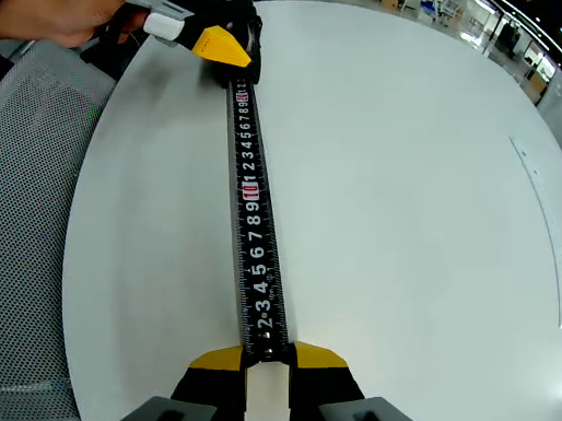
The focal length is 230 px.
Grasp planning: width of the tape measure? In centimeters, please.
2.2 centimetres
